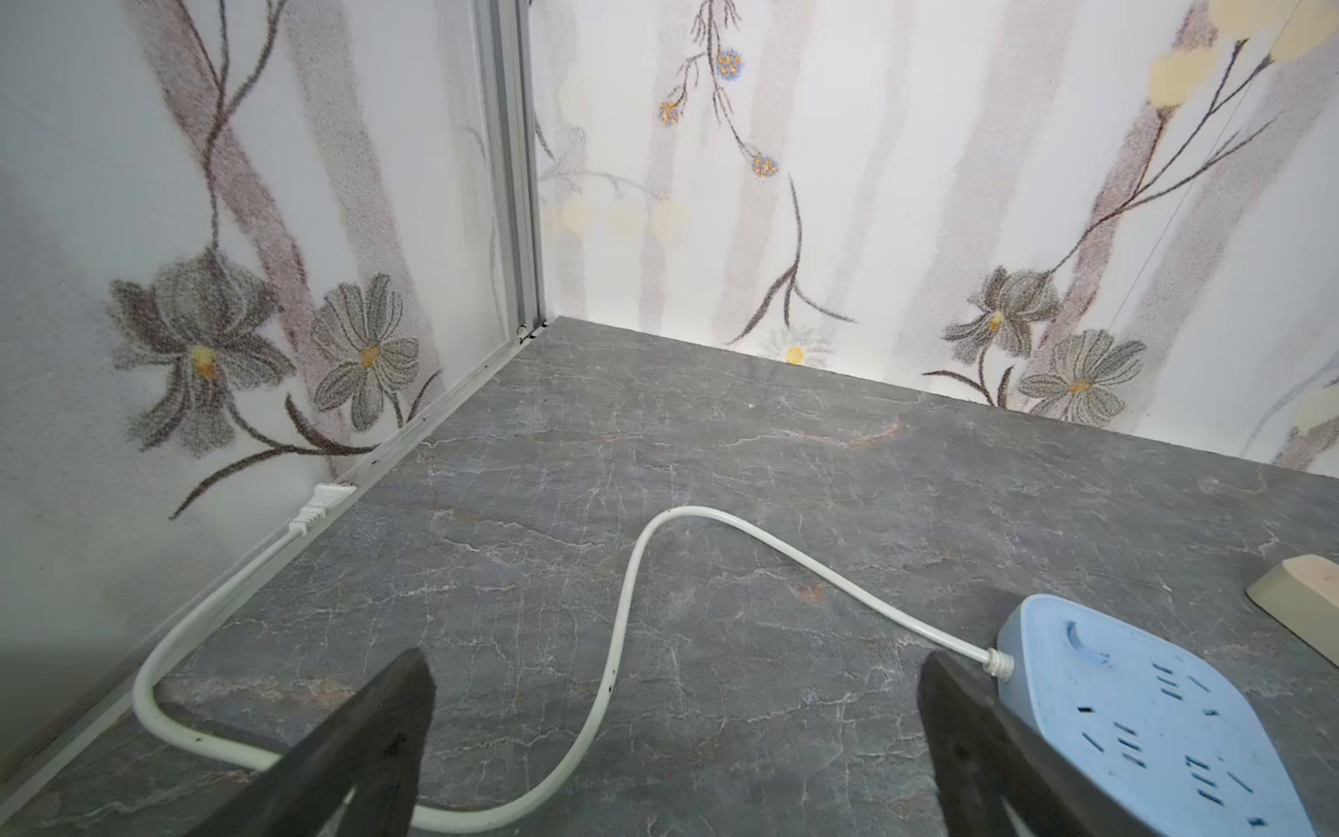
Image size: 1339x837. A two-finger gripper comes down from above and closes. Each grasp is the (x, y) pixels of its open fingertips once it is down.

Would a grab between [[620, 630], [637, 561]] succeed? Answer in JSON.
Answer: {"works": false, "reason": "too_narrow"}

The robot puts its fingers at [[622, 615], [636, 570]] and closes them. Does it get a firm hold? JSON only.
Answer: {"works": false, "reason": "too_narrow"}

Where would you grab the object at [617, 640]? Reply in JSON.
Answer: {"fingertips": [[605, 585], [654, 597]]}

